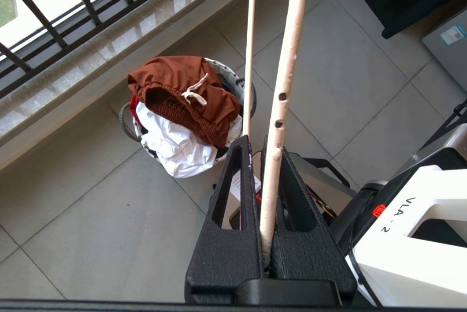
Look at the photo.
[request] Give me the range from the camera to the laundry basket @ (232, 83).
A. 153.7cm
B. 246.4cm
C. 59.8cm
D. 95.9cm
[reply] D.
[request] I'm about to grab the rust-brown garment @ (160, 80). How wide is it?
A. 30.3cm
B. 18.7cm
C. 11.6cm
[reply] A.
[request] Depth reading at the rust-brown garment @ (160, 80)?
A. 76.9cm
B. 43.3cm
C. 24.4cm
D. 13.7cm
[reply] A.
